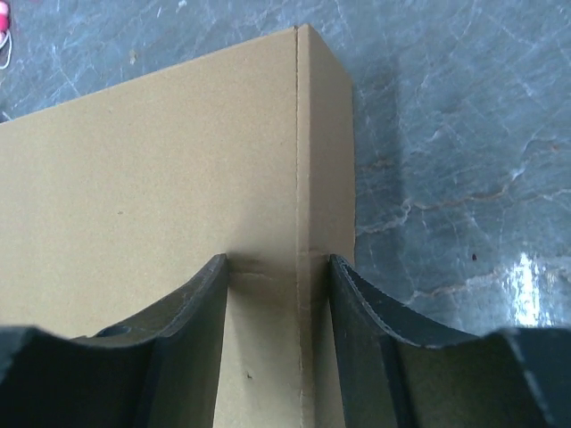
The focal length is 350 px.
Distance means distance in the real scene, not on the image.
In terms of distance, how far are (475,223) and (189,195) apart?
12.9cm

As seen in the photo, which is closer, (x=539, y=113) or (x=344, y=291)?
(x=344, y=291)

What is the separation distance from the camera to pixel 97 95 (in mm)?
189

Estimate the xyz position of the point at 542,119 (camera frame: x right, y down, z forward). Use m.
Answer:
(0.110, -0.041, 0.146)

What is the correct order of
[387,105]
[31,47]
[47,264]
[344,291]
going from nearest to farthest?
[344,291], [387,105], [47,264], [31,47]

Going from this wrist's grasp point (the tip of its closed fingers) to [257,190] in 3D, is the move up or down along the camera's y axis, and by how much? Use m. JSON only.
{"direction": "up", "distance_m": 0.031}

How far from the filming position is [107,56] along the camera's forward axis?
28.6 centimetres

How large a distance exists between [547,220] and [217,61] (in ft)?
0.511

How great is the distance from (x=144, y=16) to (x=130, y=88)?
0.428 feet

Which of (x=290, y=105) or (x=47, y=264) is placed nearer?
(x=290, y=105)

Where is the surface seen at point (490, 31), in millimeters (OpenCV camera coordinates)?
(94, -83, 157)

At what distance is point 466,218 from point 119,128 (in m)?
0.177

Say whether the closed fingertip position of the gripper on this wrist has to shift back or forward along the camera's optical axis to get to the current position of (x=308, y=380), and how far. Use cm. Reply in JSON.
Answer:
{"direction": "back", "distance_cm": 2.1}

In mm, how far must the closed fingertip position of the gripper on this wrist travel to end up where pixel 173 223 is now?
54

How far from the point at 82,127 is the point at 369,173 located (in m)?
0.161

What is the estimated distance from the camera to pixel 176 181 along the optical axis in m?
0.162

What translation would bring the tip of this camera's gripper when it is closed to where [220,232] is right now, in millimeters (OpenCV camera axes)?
(-25, -13, 0)

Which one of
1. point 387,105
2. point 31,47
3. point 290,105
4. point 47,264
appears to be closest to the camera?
point 290,105

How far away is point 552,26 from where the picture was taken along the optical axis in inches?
5.76

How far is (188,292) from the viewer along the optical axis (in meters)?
0.102

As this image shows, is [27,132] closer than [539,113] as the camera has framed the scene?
No

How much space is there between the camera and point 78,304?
19.3cm

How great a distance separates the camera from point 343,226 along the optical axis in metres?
0.160

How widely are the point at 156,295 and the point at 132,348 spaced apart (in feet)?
0.402

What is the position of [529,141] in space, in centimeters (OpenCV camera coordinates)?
(10.5, -3.2, 14.8)

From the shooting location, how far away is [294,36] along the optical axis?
0.452ft

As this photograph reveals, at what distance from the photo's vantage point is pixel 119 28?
0.281 m
